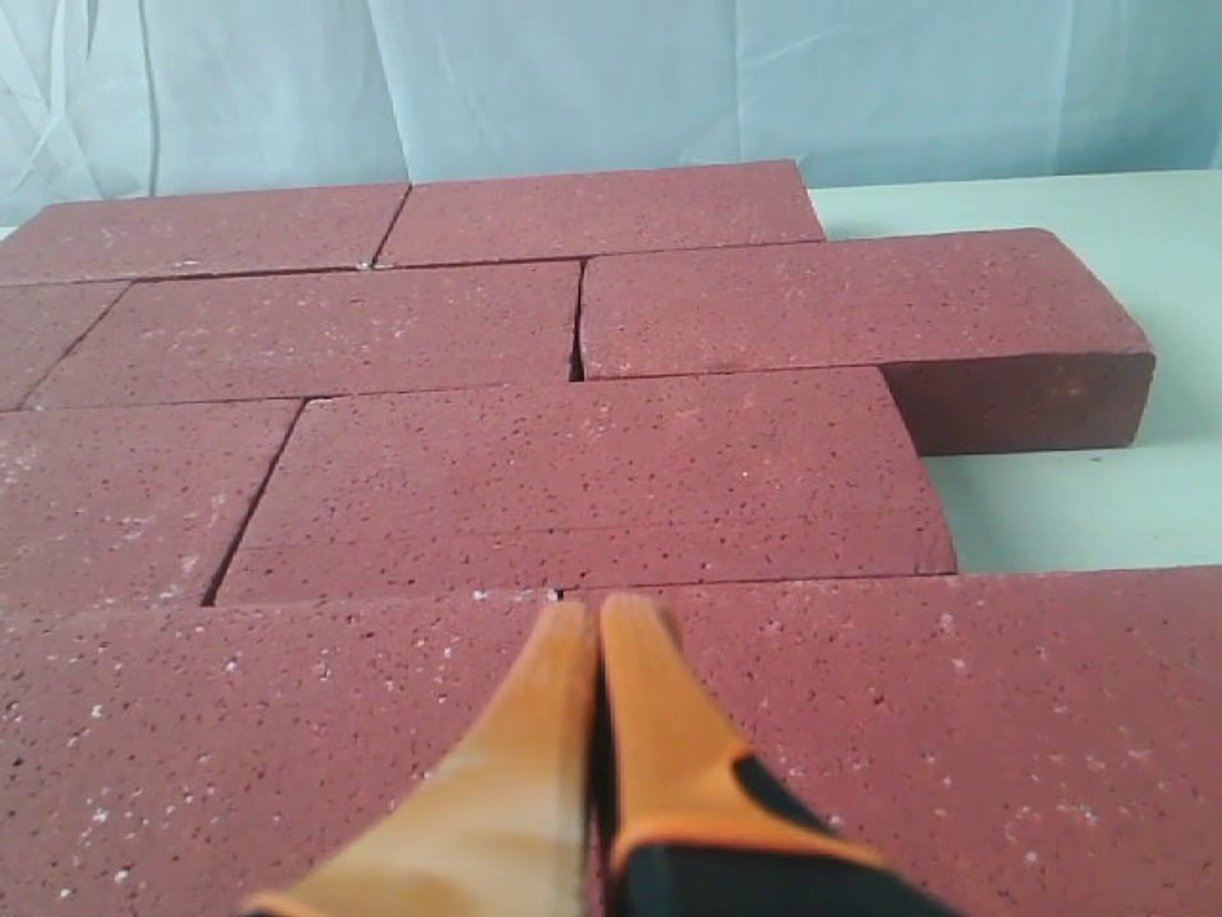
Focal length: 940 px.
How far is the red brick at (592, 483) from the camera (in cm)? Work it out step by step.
Physical size ≈ 23.5 cm
Edges: (264, 497), (922, 470)
Apparent size = √((922 − 264)² + (497 − 470)²) = 659 px
Depth = focal length × physical size / apparent size = 940 × 23.5 / 659 = 33.5 cm
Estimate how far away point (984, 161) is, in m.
0.672
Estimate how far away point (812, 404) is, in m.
0.365
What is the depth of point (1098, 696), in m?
0.250
